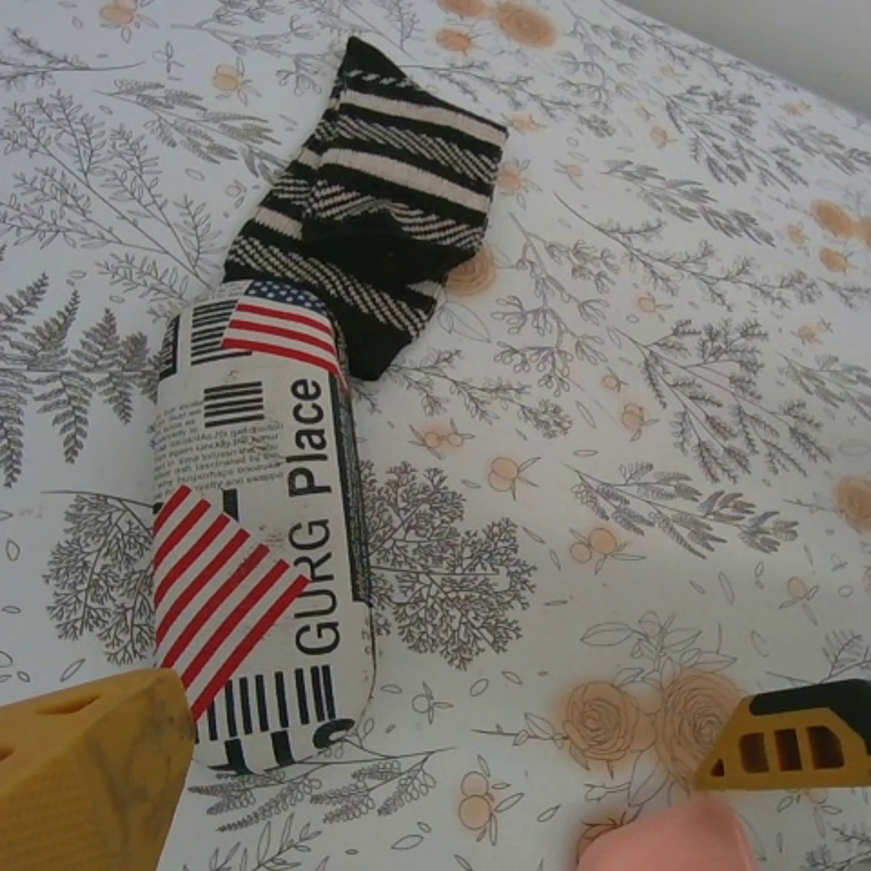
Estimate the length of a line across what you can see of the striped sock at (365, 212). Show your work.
Real size ≈ 8.8 cm
Edge pixels: (289, 165), (456, 269)
Size in pixels = √((456 - 289)² + (269 - 165)²) = 197 px
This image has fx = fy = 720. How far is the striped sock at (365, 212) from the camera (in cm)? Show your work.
Distance = focal length · real size / size in pixels = 720 · 8.8 / 197 = 32.2 cm
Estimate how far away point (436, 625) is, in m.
0.246
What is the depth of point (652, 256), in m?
0.371
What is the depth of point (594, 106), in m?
0.416
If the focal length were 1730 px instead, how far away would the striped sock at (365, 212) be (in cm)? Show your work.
Distance = focal length · real size / size in pixels = 1730 · 8.8 / 197 = 77.3 cm
